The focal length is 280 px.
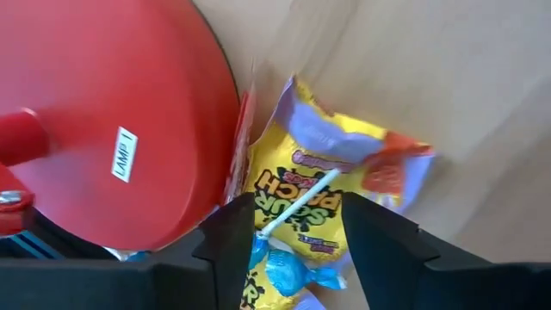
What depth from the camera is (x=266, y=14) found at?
0.109m

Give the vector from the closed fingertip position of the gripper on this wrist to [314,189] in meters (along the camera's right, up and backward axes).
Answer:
(0.005, 0.006, -0.005)

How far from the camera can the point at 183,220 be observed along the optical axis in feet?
0.425

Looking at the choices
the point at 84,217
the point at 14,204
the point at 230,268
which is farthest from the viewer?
the point at 84,217

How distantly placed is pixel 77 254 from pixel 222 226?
0.178 m

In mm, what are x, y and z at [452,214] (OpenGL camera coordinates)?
(73, -24, -116)

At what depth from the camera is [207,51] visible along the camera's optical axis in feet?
0.372

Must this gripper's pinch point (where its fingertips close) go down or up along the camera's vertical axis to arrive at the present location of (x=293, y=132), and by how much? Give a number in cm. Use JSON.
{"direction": "up", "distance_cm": 2.9}

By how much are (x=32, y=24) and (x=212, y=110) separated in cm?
8.4

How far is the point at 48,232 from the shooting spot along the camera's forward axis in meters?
0.191

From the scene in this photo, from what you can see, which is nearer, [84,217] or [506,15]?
[506,15]

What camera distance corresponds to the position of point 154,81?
105 millimetres

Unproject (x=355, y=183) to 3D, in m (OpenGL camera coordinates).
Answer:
(0.031, -0.011, -0.112)

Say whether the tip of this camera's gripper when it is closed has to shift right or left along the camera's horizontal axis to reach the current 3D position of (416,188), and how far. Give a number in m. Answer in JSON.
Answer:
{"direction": "right", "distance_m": 0.042}

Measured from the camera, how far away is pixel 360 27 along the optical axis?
10.1 cm

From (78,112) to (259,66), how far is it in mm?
83

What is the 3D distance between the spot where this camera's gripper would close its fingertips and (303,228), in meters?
0.022

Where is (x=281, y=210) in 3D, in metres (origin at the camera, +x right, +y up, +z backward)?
(0.002, -0.024, -0.124)

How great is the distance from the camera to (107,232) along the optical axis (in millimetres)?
147

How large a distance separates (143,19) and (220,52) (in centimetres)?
3.1

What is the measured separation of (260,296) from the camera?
14.7 cm

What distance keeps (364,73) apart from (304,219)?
0.066m

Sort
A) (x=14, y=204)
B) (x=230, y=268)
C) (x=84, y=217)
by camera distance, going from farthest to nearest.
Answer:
(x=84, y=217)
(x=14, y=204)
(x=230, y=268)

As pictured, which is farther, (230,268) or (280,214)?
(280,214)

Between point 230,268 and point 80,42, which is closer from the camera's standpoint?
point 230,268

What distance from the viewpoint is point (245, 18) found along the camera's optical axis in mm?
112
